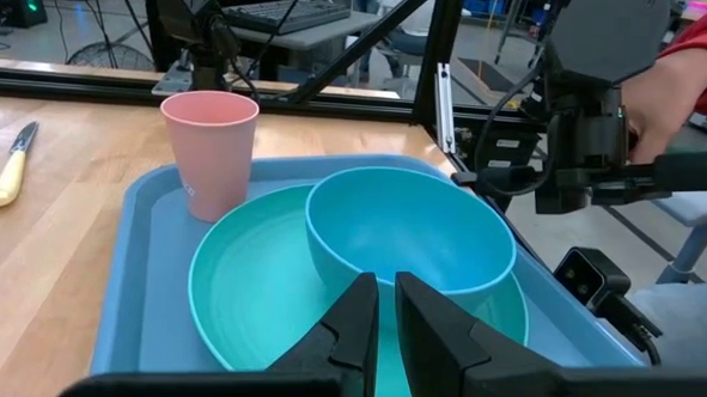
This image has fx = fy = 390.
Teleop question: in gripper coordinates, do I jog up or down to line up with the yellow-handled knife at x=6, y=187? down
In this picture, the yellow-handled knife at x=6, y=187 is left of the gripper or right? left
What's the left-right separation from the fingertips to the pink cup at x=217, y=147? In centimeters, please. 12.0cm to the left
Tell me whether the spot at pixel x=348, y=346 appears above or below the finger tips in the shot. below
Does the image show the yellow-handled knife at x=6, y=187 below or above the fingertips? above
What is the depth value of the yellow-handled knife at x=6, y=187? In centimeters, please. 36.8cm
